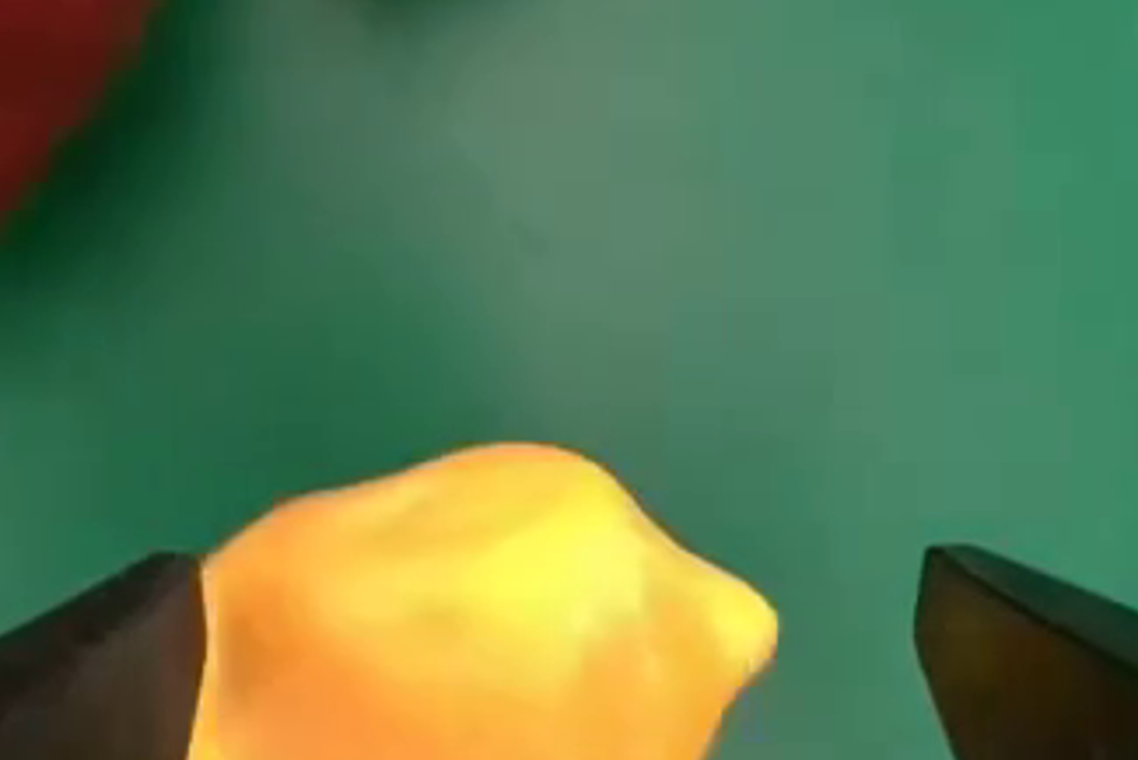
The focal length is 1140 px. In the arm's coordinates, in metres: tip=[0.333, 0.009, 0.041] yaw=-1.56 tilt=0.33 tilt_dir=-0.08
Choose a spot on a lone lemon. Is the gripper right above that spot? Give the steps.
Lone lemon: at (449, 691)
Where the gripper would land: (530, 590)
Gap right in the image ≈ -0.008 m
Gap up in the image ≈ -0.010 m
Image right, in the arm's axes = (cos(yaw), sin(yaw)) = (cos(-1.56), sin(-1.56)) = (0.011, -1.000)
Image up, in the arm's axes = (-sin(yaw), cos(yaw)) = (1.000, 0.011)
Move = gap right * image right + gap up * image up = -0.008 * (0.011, -1.000) + (-0.010) * (1.000, 0.011) = (-0.010, 0.008) m
New position = tip + move = (0.333, 0.009) + (-0.010, 0.008) = (0.323, 0.017) m
Length of the move = sqrt((-0.010)^2 + 0.008^2) = 0.013 m
Lined up (within 0.02 m)? 0.013 < 0.02, so yes
